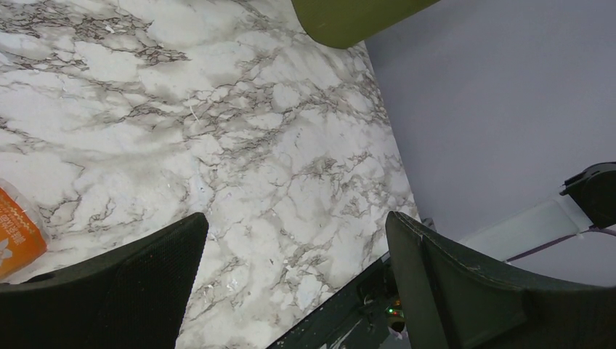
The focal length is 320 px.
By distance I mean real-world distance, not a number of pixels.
What distance is there between the spot at (421,52) and the spot at (133,62)? Reply in plain English.
The real-world distance between the spot at (421,52) and the spot at (133,62) is approximately 682 millimeters.

Let me know how far beyond the spot at (291,37) the spot at (428,132) sits along the viewing direction. Reply in plain English.
The spot at (428,132) is farther from the camera than the spot at (291,37) by 230 millimeters.

what is distance of the spot at (513,104) to the camera
Reply in plain English.
The depth of the spot at (513,104) is 697 millimeters.

What's the z-distance of the spot at (421,52) from the camera? Reply in plain English.
The spot at (421,52) has a depth from the camera of 794 millimeters.

Looking at this photo, is the spot at (346,190) or the spot at (532,331) farther from where the picture was taken? Reply in plain English.
Between the spot at (532,331) and the spot at (346,190), the one that lies farther from the camera is the spot at (346,190).

